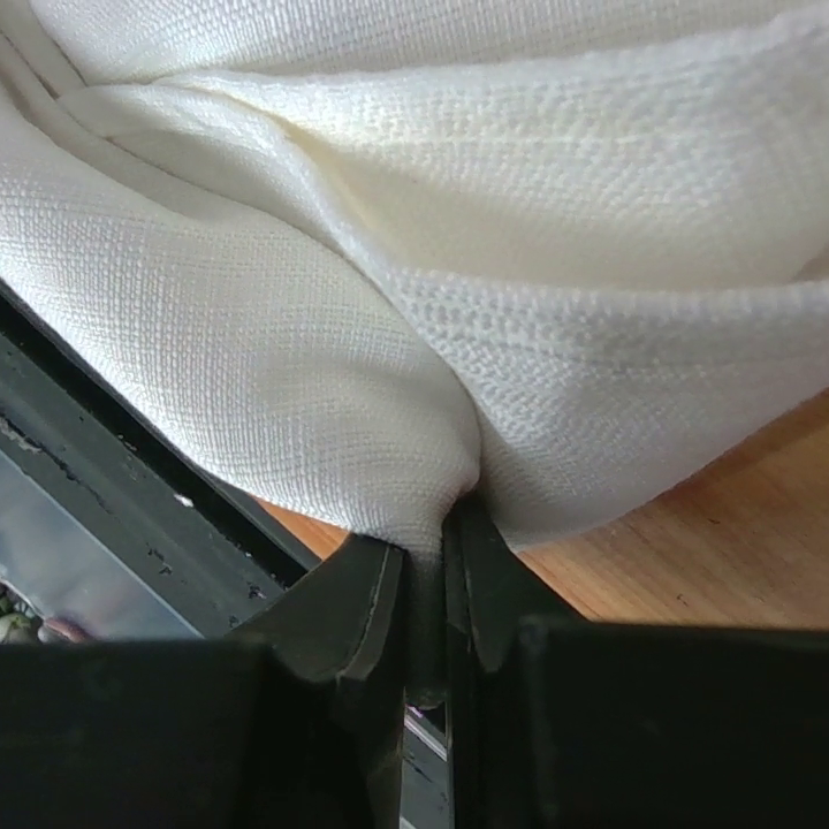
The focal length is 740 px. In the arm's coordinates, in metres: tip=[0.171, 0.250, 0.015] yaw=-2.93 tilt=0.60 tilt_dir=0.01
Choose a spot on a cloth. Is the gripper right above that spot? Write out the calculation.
Cloth: pixel (453, 245)
Spot straight below the gripper: (437, 479)
Error right in the image ≈ 0.008 m
Error up in the image ≈ 0.062 m
Image right, in the arm's axes = (cos(yaw), sin(yaw)) = (cos(-2.93), sin(-2.93)) = (-0.978, -0.210)
Image up, in the arm's axes = (-sin(yaw), cos(yaw)) = (0.210, -0.978)
Move = error right × image right + error up × image up = 0.008 × (-0.978, -0.210) + 0.062 × (0.210, -0.978) = (0.005, -0.062) m
Target = tip + move = (0.171, 0.250) + (0.005, -0.062) = (0.176, 0.188) m
Distance to move = √(0.005² + (-0.062)²) = 0.062 m
Lined up (within 0.02 m)? 0.062 ≥ 0.02, so no
